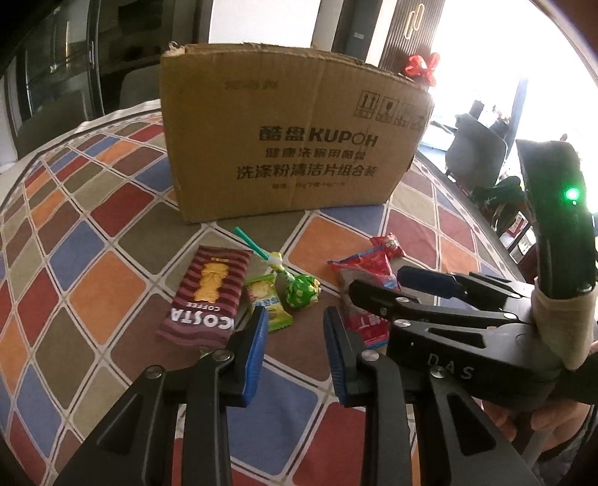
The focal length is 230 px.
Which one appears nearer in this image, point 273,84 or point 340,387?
point 340,387

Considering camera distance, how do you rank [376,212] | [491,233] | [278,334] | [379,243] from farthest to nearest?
[491,233], [376,212], [379,243], [278,334]

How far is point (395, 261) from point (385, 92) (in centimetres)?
15.4

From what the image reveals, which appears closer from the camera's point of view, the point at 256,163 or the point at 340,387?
the point at 340,387

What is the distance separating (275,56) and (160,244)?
6.78 inches

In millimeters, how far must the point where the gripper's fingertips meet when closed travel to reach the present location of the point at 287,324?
26

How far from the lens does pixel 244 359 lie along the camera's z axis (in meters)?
0.076

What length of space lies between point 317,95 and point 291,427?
216 mm

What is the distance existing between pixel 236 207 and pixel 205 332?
0.118m

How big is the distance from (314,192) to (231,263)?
10.3cm

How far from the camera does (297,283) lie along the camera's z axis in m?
0.158

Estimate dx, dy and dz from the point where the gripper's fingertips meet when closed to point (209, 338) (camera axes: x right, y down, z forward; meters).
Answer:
(-0.046, 0.011, -0.019)

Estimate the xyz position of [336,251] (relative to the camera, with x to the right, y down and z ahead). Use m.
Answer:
(0.036, -0.003, 0.206)

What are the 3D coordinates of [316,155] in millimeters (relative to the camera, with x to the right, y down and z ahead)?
(17, -79, 173)

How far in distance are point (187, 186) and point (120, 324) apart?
11.9cm

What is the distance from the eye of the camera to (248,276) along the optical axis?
0.573 feet

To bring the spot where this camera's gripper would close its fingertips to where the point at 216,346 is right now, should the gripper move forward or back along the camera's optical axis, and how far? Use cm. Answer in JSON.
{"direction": "back", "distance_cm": 2.0}

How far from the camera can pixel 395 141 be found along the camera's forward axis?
0.583 ft

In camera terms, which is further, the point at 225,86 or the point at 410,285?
the point at 410,285

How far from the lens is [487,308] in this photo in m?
0.113

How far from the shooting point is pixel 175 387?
6.2 centimetres

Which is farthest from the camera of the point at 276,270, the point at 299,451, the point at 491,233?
the point at 491,233

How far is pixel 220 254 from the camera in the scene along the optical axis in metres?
0.166

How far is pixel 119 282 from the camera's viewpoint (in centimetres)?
14.9

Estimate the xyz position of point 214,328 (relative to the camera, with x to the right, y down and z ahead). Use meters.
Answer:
(-0.045, 0.041, 0.116)

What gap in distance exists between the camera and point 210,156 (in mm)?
145

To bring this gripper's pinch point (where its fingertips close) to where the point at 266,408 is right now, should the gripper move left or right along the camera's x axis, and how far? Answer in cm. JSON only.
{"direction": "left", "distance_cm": 1.9}
